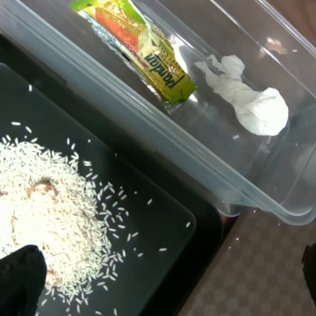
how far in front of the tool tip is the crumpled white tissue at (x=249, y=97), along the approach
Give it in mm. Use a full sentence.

To be level with the crumpled white tissue at (x=249, y=97), the gripper must still advance 210 mm.

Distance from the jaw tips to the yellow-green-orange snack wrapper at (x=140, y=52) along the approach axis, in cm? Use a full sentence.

For the fingertips to be even with the yellow-green-orange snack wrapper at (x=140, y=52), the arm must advance 22.3 cm.

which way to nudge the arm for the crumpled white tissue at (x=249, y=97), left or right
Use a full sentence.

With respect to the fingers, the crumpled white tissue at (x=249, y=97) is located on the right.

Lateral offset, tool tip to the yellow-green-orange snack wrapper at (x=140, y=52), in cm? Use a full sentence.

The side offset from the fingertips to the yellow-green-orange snack wrapper at (x=140, y=52) works out to 3.2 cm to the left.

